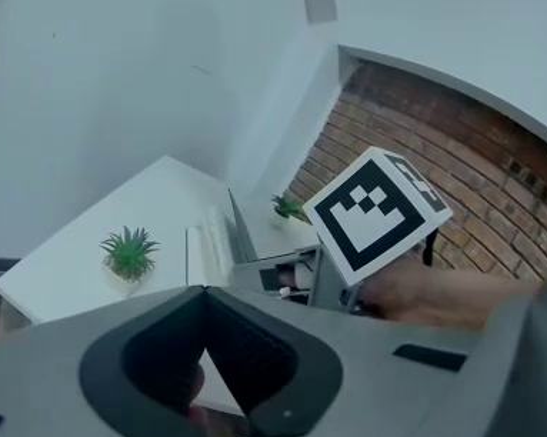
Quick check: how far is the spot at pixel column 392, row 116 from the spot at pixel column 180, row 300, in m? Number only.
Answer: 0.963
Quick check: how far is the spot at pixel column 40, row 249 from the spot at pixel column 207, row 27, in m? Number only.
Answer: 0.756
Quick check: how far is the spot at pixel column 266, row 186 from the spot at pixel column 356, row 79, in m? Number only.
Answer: 0.634
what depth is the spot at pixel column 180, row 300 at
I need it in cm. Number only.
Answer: 8.9
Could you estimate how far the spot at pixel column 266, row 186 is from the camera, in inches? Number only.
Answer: 39.3
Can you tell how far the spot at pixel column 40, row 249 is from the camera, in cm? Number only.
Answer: 18.5
